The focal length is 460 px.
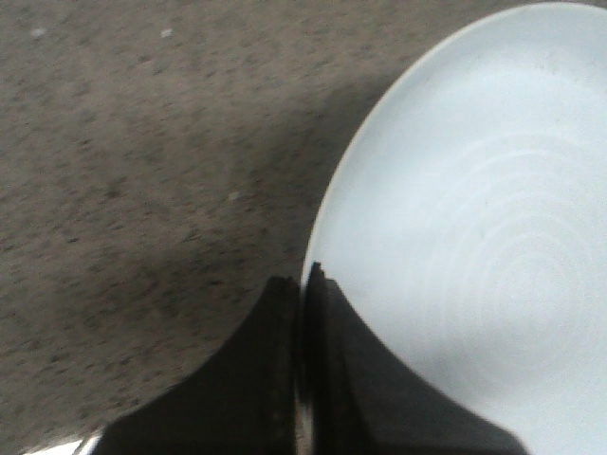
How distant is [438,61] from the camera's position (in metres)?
0.16

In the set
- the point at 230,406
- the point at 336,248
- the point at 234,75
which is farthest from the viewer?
the point at 234,75

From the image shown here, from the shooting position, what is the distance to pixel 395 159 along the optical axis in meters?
0.16

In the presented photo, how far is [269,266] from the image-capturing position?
213 mm

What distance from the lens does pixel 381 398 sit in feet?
0.23

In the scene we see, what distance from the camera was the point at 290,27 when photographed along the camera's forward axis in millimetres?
239

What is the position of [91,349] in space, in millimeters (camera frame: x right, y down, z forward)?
(-87, 59, 192)

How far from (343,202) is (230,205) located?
74mm

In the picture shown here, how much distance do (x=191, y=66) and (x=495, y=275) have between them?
16.4 cm

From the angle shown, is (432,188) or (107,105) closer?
(432,188)

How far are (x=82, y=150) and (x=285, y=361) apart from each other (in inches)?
6.57

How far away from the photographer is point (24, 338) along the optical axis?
0.19 meters

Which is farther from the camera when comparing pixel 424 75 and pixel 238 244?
pixel 238 244

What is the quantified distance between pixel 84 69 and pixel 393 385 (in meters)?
0.20

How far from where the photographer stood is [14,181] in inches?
7.85

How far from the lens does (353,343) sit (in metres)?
0.09

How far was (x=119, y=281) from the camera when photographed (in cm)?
20.0

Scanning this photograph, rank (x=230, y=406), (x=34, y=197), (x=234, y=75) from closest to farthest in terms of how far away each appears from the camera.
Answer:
1. (x=230, y=406)
2. (x=34, y=197)
3. (x=234, y=75)

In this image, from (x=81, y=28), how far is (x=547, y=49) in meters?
0.20

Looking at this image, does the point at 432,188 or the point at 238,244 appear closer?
the point at 432,188

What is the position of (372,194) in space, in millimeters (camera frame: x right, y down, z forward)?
(24, -4, 161)

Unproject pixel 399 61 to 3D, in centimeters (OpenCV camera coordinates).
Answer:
(5.1, -7.7, 24.8)

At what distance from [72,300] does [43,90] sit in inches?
3.70
